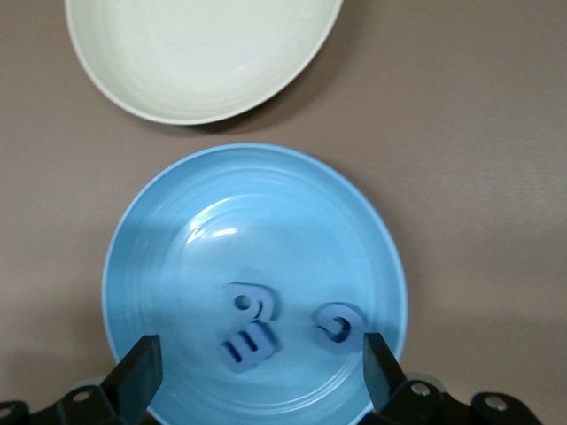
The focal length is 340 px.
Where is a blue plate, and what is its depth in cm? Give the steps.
Position in the image: (251, 212)
Endpoints: (104, 284), (404, 284)
Apparent size = 404 - 104 = 300 px
True size ~ 19.8 cm
Distance from the camera = focal length * true size / apparent size = 340 * 19.8 / 300 = 22.4 cm
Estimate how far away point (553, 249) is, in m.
0.205
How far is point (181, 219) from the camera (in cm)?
24.4
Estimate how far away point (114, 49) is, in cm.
25.4
